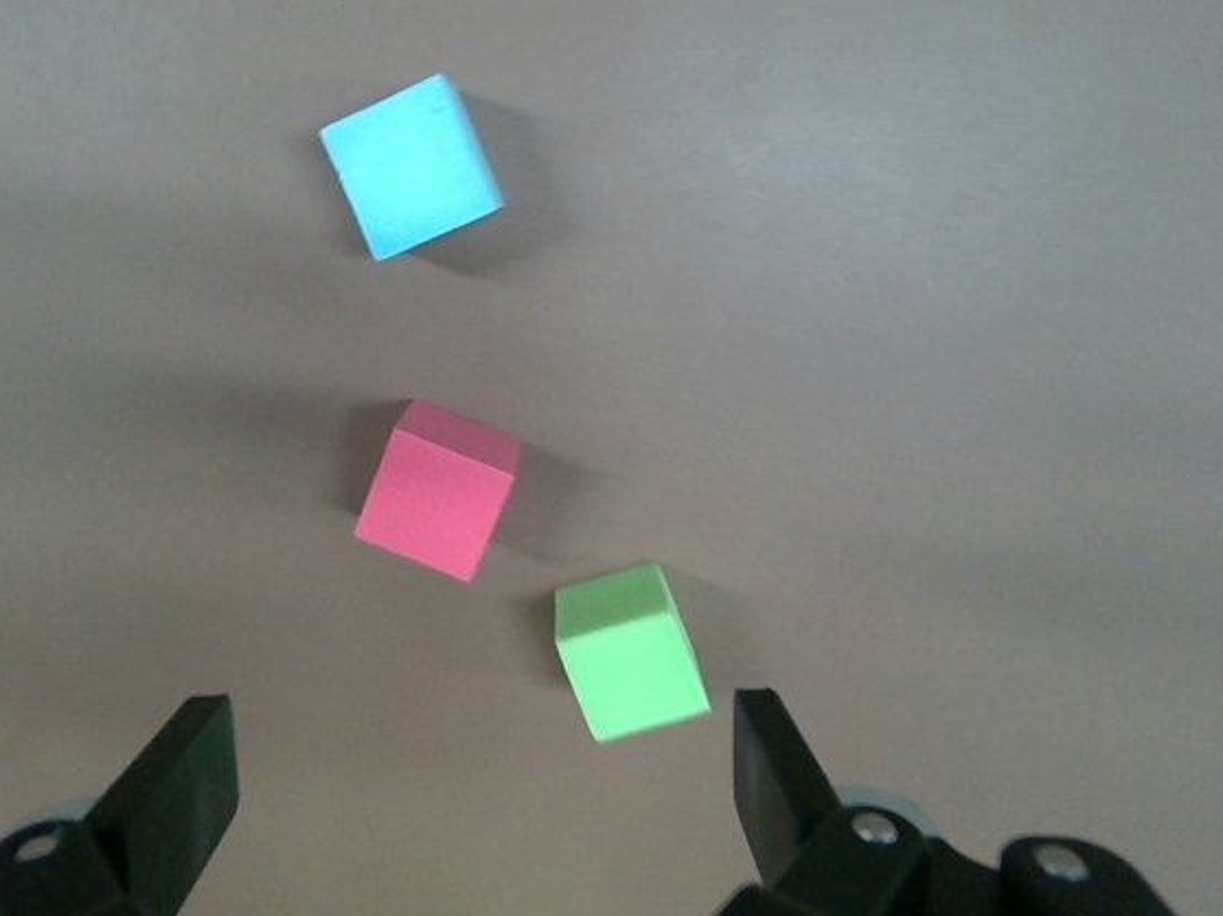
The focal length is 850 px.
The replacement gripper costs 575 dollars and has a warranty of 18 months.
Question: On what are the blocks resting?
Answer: On a flat grey-brown surface.

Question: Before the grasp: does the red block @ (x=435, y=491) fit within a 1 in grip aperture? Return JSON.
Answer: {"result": false}

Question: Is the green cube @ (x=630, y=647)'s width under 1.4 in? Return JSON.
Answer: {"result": false}

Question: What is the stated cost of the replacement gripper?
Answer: The replacement gripper costs 575 dollars.

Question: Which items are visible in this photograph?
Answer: Three coloured cubes and black gripper fingers.

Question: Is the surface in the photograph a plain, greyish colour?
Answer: Yes, it is.

